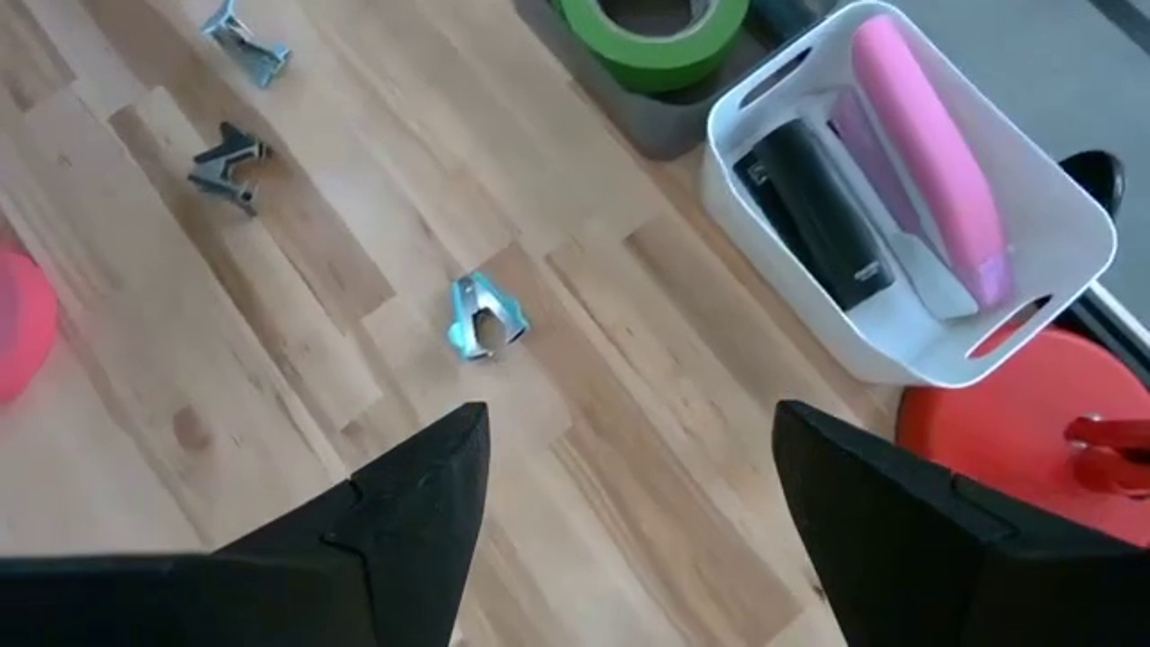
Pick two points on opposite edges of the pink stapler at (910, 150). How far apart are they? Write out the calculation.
True size ≈ 16.3 cm
Edge pixels: (852, 53), (1000, 302)
Size in pixels = √((1000 - 852)² + (302 - 53)²) = 290 px
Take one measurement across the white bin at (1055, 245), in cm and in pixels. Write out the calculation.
True size ≈ 20.0 cm
Edge pixels: (756, 70), (1027, 340)
Size in pixels = √((1027 - 756)² + (340 - 70)²) = 383 px
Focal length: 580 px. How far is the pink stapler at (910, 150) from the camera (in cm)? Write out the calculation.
Distance = focal length · true size / size in pixels = 580 · 16.3 / 290 = 32.6 cm
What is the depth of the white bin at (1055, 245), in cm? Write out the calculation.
Distance = focal length · true size / size in pixels = 580 · 20.0 / 383 = 30.3 cm
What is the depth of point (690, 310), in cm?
37.5
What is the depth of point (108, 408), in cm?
36.5
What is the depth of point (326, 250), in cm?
38.4
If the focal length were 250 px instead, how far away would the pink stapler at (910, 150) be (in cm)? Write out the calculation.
Distance = focal length · true size / size in pixels = 250 · 16.3 / 290 = 14.1 cm
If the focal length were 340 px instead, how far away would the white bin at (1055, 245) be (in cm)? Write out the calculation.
Distance = focal length · true size / size in pixels = 340 · 20.0 / 383 = 17.8 cm
